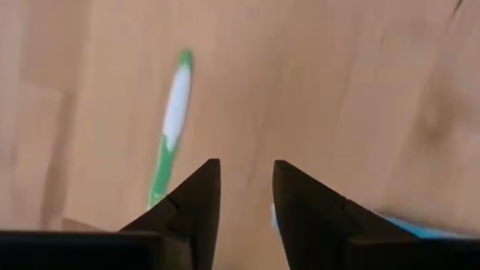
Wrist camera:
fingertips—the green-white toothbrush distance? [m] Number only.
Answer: 0.124
